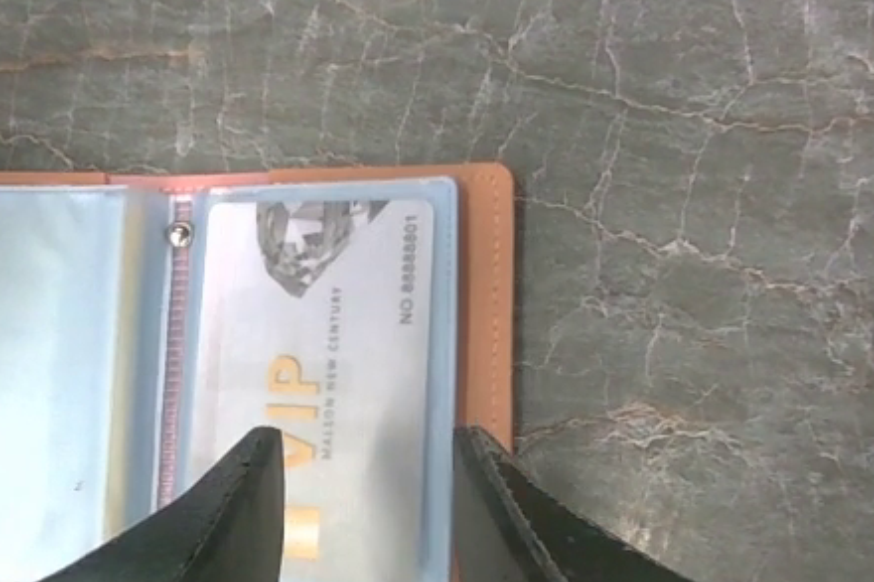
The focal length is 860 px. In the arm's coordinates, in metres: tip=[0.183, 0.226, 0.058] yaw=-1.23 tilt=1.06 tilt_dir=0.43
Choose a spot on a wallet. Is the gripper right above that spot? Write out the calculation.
Wallet: pixel (114, 318)
Going straight down, the gripper lands at: (402, 454)
Gap right in the image ≈ -0.070 m
Gap up in the image ≈ 0.033 m
Image right, in the arm's axes = (cos(yaw), sin(yaw)) = (cos(-1.23), sin(-1.23)) = (0.334, -0.942)
Image up, in the arm's axes = (-sin(yaw), cos(yaw)) = (0.942, 0.334)
Move = gap right * image right + gap up * image up = -0.070 * (0.334, -0.942) + 0.033 * (0.942, 0.334) = (0.008, 0.077) m
Target = tip + move = (0.183, 0.226) + (0.008, 0.077) = (0.191, 0.303) m
Distance to move = sqrt(0.008^2 + 0.077^2) = 0.077 m
Lined up (within 0.02 m)? 0.077 >= 0.02, so no
